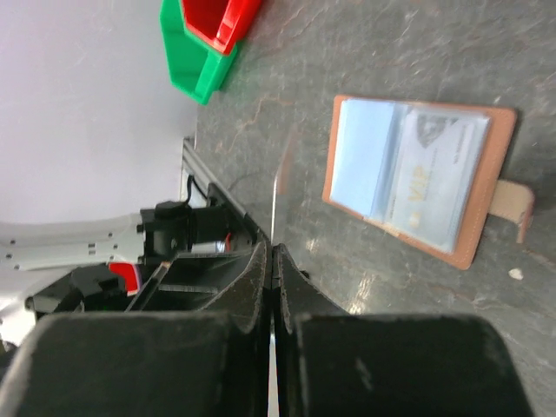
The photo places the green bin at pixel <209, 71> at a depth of 20 inches.
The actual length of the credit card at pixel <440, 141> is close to 4 inches.
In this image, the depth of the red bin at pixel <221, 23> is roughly 18 inches.
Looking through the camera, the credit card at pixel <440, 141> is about 9 inches away.
